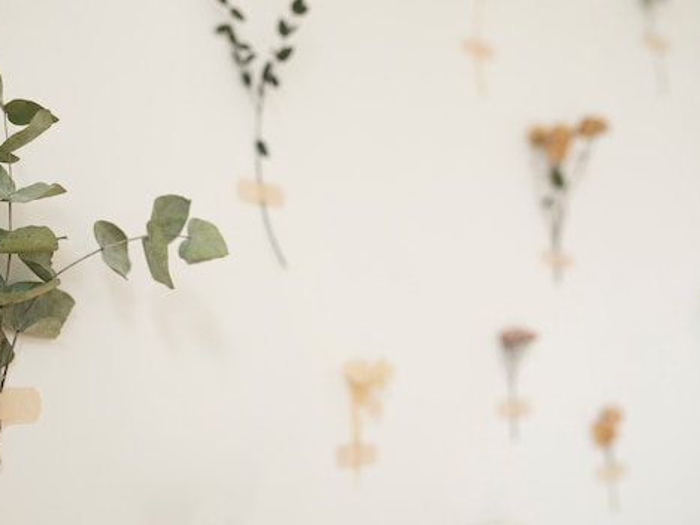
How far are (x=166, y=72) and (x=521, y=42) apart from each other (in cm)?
84

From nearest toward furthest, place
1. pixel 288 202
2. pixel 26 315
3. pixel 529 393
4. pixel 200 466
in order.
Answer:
1. pixel 26 315
2. pixel 200 466
3. pixel 288 202
4. pixel 529 393

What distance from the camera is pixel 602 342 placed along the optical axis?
1541 mm

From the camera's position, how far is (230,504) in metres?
0.96

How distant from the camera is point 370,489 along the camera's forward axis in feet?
3.68

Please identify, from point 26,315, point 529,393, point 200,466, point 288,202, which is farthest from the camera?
point 529,393

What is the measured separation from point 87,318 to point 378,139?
60cm

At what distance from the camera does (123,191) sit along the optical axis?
0.92 meters

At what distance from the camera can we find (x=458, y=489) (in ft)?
4.06

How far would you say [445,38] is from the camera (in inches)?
54.8

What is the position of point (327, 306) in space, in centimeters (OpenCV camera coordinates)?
(-4, 7, 113)

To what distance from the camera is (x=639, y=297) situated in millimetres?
1635

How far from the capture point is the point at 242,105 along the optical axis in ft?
3.52

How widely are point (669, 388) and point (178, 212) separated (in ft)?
4.14

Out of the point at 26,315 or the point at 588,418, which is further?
the point at 588,418

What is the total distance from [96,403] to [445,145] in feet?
2.61

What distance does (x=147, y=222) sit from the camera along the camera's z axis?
88 centimetres

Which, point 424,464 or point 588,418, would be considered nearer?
point 424,464

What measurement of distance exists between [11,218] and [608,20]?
1454 mm

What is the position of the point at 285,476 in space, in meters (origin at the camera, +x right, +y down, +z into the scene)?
(-0.09, 0.31, 1.03)

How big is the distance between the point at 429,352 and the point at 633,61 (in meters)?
0.98

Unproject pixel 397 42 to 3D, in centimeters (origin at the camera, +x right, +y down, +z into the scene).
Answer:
(9, -40, 131)

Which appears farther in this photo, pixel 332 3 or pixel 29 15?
pixel 332 3
